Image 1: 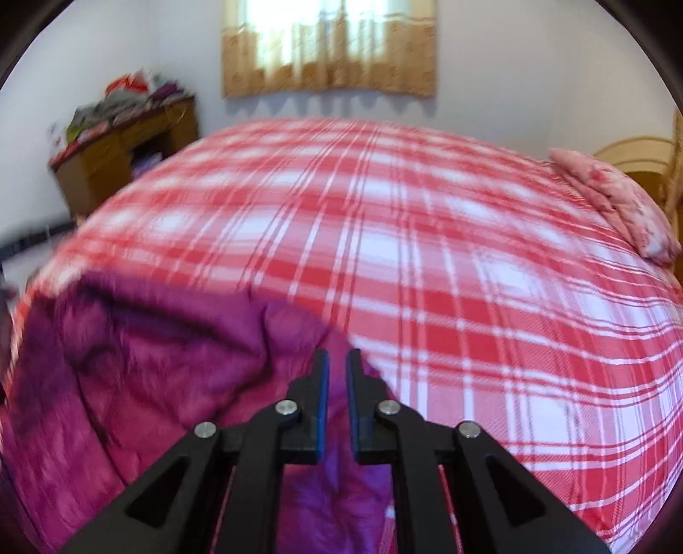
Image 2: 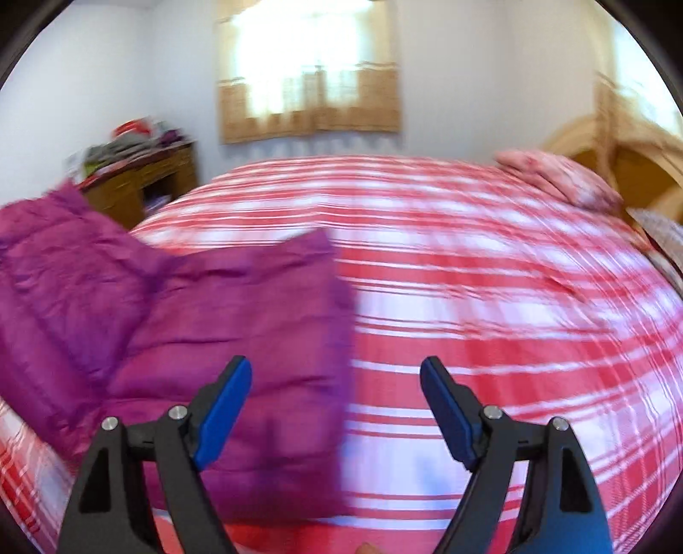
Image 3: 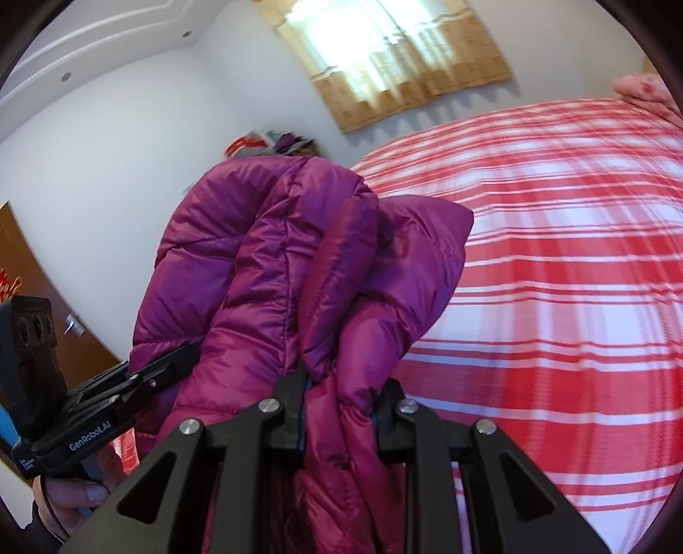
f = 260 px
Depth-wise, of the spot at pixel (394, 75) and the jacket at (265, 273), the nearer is the jacket at (265, 273).
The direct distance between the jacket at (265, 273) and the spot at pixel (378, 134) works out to 223.2 cm.
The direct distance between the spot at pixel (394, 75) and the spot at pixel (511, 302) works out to 202.8 cm.
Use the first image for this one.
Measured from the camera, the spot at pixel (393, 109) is 143.7 cm away.
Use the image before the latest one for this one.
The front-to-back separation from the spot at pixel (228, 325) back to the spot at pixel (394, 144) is 159.7 cm.
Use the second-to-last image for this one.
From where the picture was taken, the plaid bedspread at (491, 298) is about 25.8 cm away.
